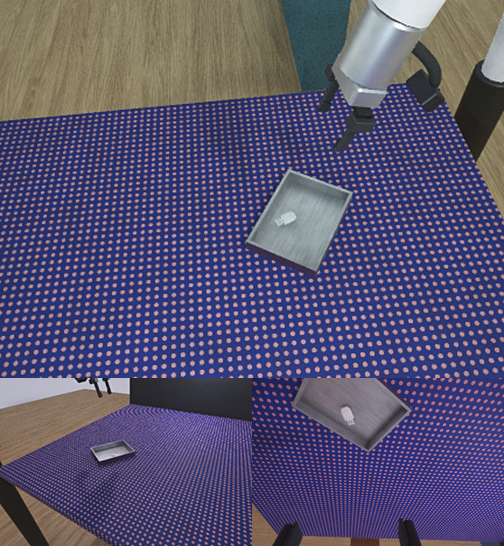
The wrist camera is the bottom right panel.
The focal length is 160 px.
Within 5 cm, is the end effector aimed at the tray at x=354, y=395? No.
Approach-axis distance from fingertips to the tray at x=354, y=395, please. Roughly 22.5 cm.
